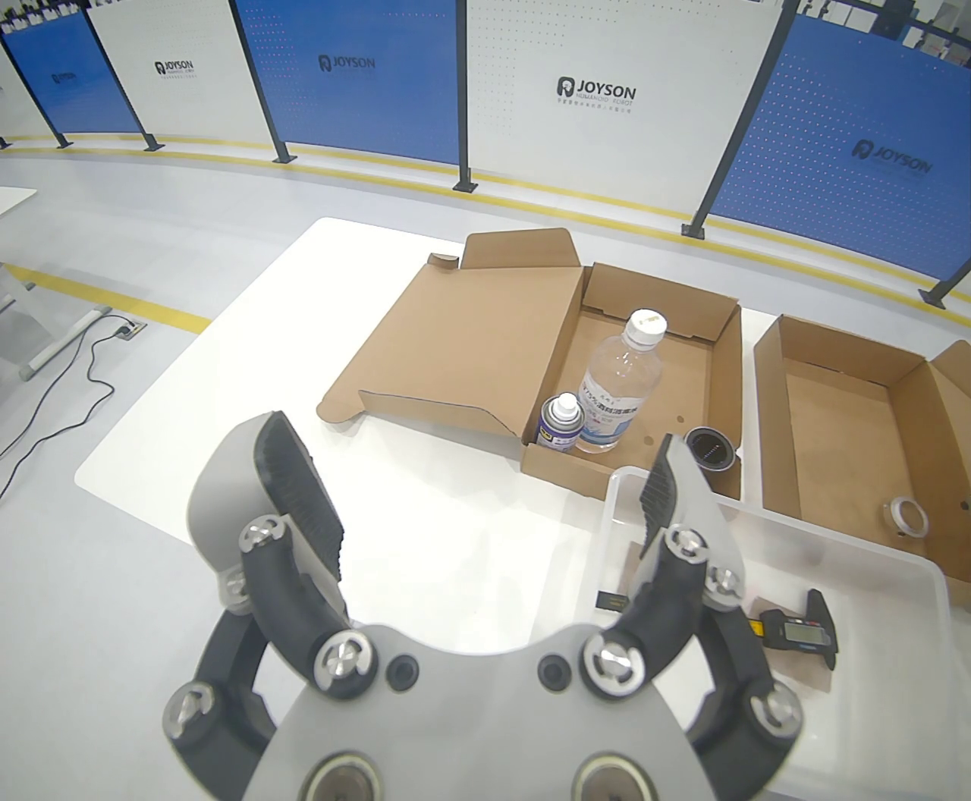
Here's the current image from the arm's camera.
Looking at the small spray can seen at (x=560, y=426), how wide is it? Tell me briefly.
Best guess: 4.1 centimetres.
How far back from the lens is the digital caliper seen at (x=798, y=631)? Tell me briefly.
The depth is 31.4 centimetres.
